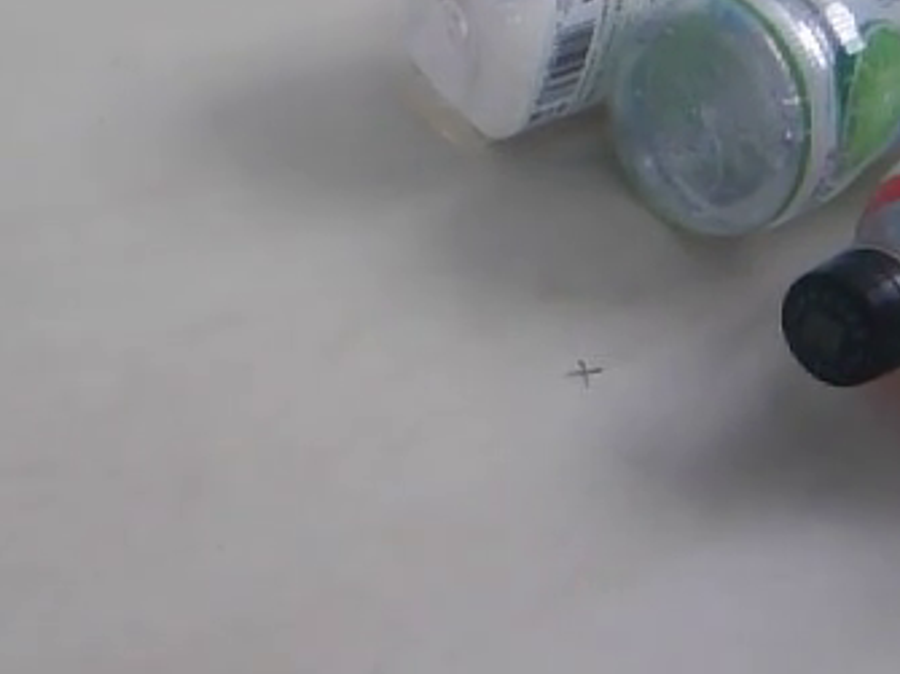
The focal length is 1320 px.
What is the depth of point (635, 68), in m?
0.370
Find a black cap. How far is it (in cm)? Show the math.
Position in the image: (861, 315)
Edge pixels: (827, 265), (886, 370)
Apparent size = √((886 - 827)² + (370 - 265)²) = 120 px
Real size ≈ 2.8 cm
Distance from the camera = focal length × real size / apparent size = 1320 × 2.8 / 120 = 30.8 cm
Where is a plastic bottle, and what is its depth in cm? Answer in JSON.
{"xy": [788, 73], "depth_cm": 32.9}
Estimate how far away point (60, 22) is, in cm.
42.0
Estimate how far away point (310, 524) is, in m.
0.313
